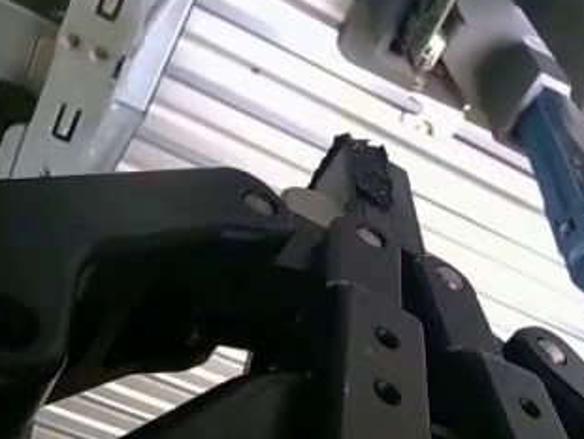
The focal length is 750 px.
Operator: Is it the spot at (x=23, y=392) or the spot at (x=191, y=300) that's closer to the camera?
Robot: the spot at (x=23, y=392)
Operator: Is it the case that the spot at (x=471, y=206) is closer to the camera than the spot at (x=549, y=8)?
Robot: no
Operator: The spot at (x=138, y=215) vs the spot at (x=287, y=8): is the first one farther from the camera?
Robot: no
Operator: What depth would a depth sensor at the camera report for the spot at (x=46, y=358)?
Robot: 7.0 cm
